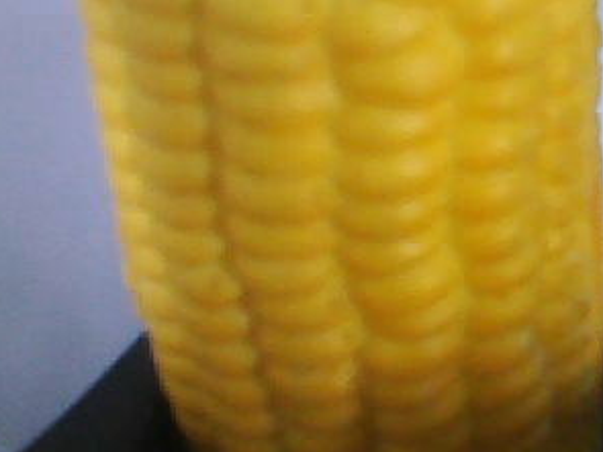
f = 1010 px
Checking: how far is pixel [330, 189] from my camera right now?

Approximately 3.1 inches.

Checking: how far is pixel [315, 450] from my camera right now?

Approximately 3.6 inches.

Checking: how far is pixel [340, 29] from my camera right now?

Approximately 2.9 inches.

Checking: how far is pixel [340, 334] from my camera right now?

Approximately 3.3 inches.

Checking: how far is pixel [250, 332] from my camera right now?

Approximately 3.4 inches.

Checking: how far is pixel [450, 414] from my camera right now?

Approximately 3.5 inches.

